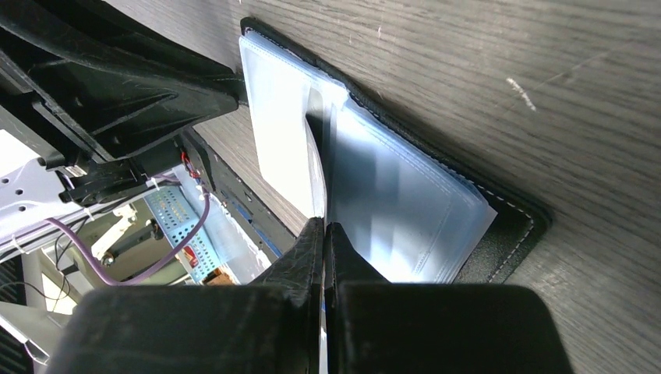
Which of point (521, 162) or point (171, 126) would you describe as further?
point (171, 126)

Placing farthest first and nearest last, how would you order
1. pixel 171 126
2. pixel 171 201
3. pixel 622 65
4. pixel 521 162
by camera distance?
pixel 171 201 > pixel 171 126 > pixel 521 162 > pixel 622 65

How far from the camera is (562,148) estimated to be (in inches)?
3.06

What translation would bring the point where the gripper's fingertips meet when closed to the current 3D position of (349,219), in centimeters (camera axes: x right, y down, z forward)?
(1.1, -0.3, 0.2)

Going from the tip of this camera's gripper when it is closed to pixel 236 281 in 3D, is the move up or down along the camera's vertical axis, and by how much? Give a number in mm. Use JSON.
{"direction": "down", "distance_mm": 217}

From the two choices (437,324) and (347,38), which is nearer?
(437,324)

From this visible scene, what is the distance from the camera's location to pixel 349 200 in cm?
14.5

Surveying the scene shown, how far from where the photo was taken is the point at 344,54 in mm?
123

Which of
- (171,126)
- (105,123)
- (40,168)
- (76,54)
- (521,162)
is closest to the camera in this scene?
(521,162)

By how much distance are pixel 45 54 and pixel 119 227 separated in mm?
1439

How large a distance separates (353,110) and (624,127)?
0.08 meters

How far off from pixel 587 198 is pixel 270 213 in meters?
0.26

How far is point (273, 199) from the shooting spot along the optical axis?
0.28m

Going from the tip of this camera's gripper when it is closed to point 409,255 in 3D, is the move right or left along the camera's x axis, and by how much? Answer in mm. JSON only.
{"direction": "right", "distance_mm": 32}

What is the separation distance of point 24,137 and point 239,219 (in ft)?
0.84

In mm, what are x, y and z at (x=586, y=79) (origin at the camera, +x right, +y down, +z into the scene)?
(52, -22, 68)

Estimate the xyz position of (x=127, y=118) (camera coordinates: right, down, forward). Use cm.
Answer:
(-11.2, -3.8, 18.2)

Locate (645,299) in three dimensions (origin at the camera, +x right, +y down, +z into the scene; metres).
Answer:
(0.074, 0.026, 0.078)

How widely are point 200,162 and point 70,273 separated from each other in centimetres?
60.3

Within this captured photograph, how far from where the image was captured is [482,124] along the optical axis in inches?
3.60

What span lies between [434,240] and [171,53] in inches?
6.79

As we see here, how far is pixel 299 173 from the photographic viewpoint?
18.0cm

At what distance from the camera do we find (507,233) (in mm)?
95

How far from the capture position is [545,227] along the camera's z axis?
0.288 ft

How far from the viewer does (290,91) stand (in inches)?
5.84

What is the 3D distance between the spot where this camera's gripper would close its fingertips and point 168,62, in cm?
13.0

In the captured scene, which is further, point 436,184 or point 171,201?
point 171,201
